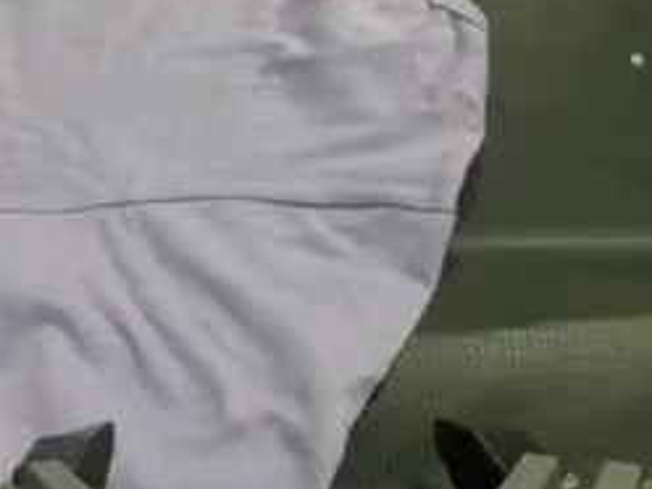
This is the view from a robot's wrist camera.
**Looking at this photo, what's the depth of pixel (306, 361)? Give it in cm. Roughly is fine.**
about 27 centimetres

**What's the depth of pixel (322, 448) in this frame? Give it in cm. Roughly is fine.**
about 25 centimetres

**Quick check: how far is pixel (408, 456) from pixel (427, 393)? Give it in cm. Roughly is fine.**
about 2 centimetres

